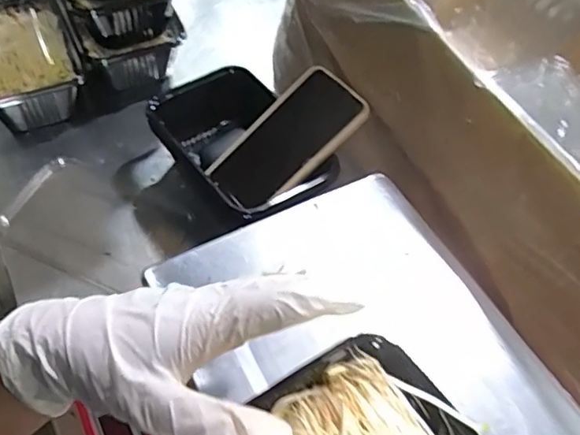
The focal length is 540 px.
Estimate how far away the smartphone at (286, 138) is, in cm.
51.4
